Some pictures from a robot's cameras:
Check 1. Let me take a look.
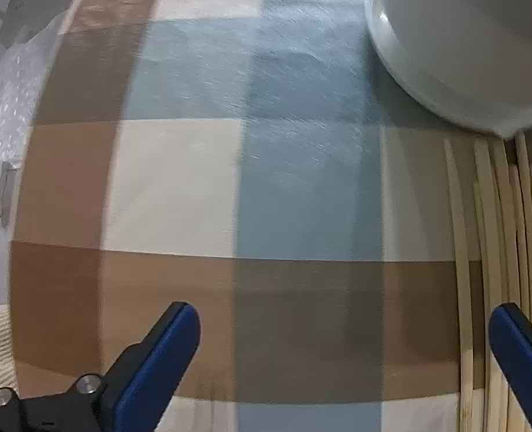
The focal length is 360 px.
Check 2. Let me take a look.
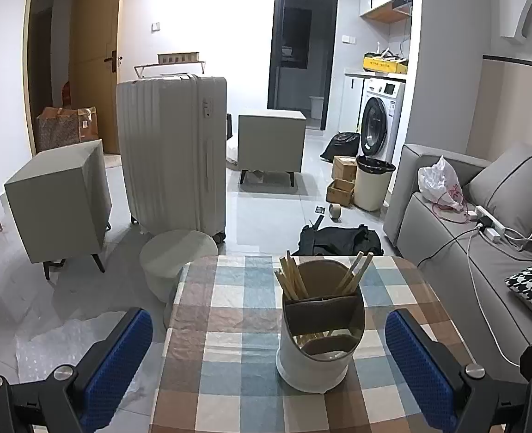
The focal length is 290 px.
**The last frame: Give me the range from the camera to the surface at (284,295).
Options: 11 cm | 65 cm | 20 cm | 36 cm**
36 cm

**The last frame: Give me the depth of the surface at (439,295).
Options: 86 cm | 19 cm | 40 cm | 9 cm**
86 cm

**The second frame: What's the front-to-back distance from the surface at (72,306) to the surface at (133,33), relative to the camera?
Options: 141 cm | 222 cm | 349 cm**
141 cm

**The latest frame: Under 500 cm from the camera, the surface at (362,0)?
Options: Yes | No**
Yes

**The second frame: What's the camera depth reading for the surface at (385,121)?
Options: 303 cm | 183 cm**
183 cm

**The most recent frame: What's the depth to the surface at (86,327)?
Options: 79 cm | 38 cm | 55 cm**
79 cm

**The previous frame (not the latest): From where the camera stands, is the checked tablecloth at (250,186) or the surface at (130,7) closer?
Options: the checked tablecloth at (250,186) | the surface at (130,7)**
the checked tablecloth at (250,186)

